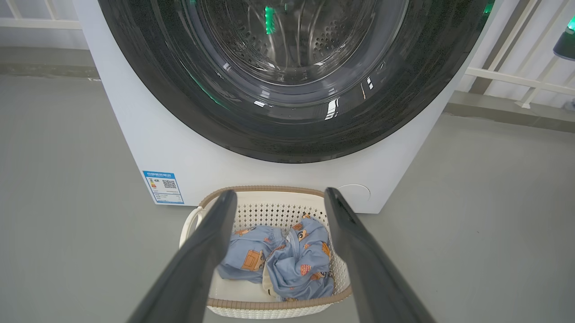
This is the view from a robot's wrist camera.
### Depth to the blue sticker seen at (164, 186), please. Measure in mm.
488mm

### Given the clothes seen at (292, 259) and the white railing seen at (516, 76), return the one closer to the camera.
The clothes

### Which is more close to camera, point (247, 168) or point (438, 25)?
Point (438, 25)

### Depth comparison between point (389, 60) and the washing machine seen at (148, 143): which is farther?
The washing machine seen at (148, 143)

### What depth would a depth sensor at the camera report for point (256, 191), in mm?
459mm

### What's the range from the camera to point (301, 157), in mm?
394mm

### Please report the distance between the lens and point (320, 149). Measure in mm.
382mm

### How far off is the washing machine seen at (148, 143) from the blue sticker seen at (164, 186), in mm?
120mm

